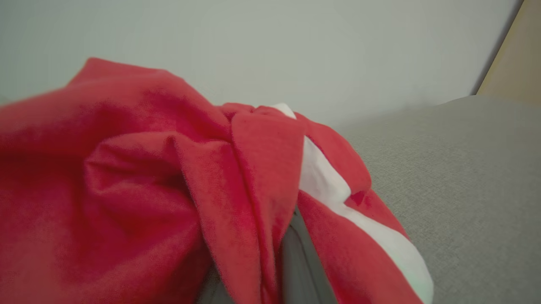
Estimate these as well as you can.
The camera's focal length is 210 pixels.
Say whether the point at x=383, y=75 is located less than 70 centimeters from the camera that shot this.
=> yes
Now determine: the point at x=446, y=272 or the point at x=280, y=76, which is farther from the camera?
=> the point at x=280, y=76
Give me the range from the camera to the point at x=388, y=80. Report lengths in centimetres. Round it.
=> about 49 centimeters
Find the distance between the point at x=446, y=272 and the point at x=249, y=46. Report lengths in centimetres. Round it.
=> about 34 centimeters
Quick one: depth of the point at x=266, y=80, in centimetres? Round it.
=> about 35 centimeters
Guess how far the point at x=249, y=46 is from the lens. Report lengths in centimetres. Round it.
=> about 31 centimeters
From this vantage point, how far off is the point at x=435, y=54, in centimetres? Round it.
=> about 52 centimeters
